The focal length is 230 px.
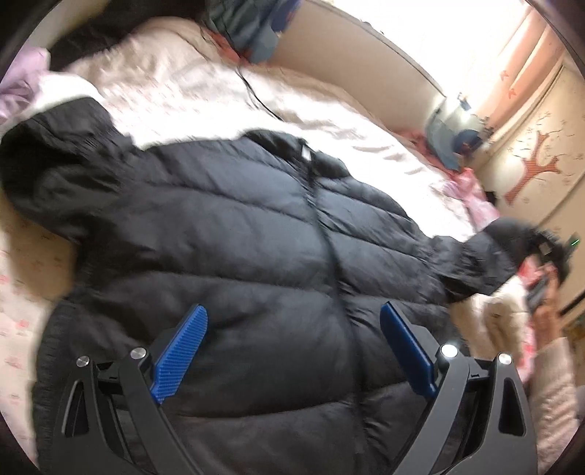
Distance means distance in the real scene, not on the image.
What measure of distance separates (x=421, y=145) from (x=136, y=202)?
126.0 cm

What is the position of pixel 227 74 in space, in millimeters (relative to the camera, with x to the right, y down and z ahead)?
(-181, -473, 477)

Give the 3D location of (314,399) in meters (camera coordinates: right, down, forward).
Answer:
(0.017, 0.120, 0.144)

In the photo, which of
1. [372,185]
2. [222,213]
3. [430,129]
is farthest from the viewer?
[430,129]

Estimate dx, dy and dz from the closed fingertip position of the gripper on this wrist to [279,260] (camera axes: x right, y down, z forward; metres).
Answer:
(-0.012, -0.020, 0.082)

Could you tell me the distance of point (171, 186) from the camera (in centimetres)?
20.0

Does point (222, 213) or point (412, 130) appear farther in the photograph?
point (412, 130)

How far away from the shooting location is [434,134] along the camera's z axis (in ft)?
2.87

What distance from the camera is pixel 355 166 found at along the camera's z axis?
55.5 cm

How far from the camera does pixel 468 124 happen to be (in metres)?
0.77

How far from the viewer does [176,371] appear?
7.0cm

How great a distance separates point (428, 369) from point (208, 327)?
0.440 feet

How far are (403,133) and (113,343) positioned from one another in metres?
1.30

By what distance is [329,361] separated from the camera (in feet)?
0.56

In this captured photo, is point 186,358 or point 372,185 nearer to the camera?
point 186,358

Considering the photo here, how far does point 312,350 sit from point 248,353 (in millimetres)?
57

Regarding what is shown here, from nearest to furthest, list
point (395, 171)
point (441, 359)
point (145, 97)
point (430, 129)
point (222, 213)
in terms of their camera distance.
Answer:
point (441, 359)
point (222, 213)
point (145, 97)
point (395, 171)
point (430, 129)

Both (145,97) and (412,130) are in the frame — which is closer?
(145,97)

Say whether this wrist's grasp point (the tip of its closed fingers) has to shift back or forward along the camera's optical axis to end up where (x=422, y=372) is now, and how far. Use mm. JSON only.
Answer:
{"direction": "back", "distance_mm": 67}

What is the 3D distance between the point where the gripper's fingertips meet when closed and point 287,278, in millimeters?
75

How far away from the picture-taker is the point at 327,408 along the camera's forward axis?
0.14 m

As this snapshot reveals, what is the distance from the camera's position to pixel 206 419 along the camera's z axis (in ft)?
0.34

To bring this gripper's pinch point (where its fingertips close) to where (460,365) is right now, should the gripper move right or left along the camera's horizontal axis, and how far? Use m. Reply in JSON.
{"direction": "right", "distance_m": 0.060}

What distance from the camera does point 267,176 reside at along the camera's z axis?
0.935ft

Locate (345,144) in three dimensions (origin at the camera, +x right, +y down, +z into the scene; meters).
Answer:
(0.159, -0.300, 0.615)

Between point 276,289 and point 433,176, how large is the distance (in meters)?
0.88

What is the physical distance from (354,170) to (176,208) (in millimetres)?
463
